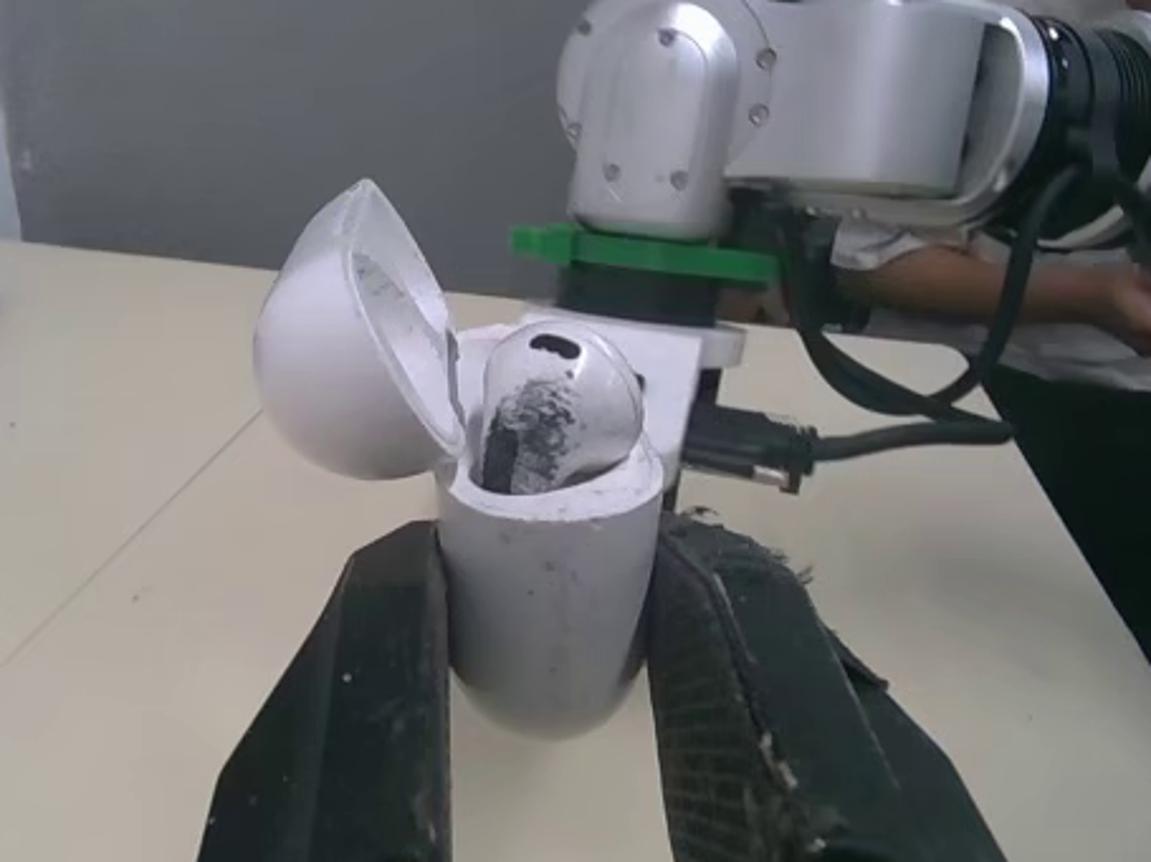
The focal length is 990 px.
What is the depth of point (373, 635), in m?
0.074
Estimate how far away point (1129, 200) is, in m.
0.246
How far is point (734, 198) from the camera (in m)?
0.241
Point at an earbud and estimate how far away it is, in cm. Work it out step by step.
Pixel: (562, 413)
Endpoints: (484, 408), (641, 408)
Size in the image = 641 - 484 = 157 px
Physical size ≈ 1.4 cm
Depth = focal length * physical size / size in the image = 990 * 1.4 / 157 = 8.8 cm
